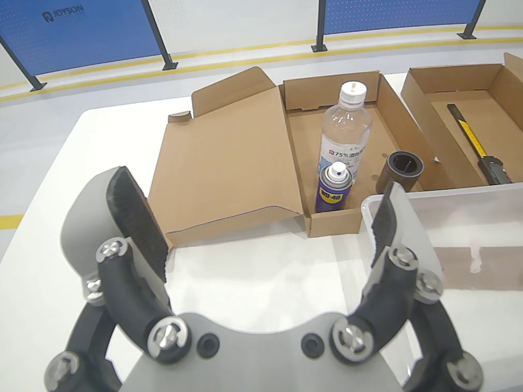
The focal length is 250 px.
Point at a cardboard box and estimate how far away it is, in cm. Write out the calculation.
Pixel: (234, 167)
Edge pixels: (158, 159), (426, 143)
Size in the image = sqrt((426 - 158)^2 + (159 - 143)^2) = 268 px
Actual size ≈ 48.9 cm
Depth = focal length * actual size / size in the image = 250 * 48.9 / 268 = 45.6 cm
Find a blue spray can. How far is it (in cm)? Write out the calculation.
Pixel: (335, 181)
Edge pixels: (318, 185), (350, 190)
Size in the image = sqrt((350 - 318)^2 + (190 - 185)^2) = 32 px
Actual size ≈ 4.1 cm
Depth = focal length * actual size / size in the image = 250 * 4.1 / 32 = 32.0 cm
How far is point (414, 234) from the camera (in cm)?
9.2
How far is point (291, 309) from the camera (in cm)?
32.1
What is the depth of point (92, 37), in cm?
225.7
